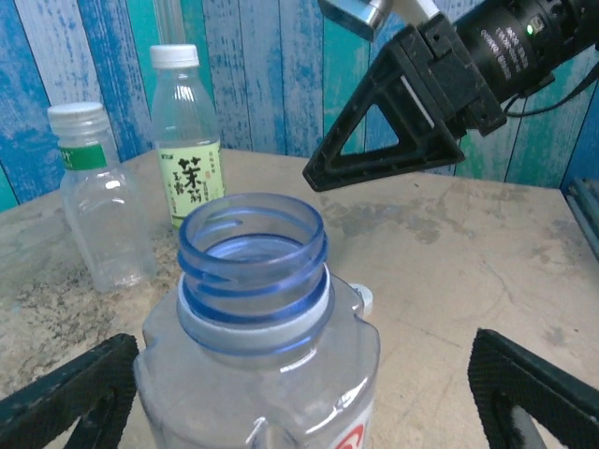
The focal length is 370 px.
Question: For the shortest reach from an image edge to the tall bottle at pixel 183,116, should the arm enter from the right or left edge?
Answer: Left.

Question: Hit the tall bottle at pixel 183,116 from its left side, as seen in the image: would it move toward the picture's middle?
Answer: Yes.

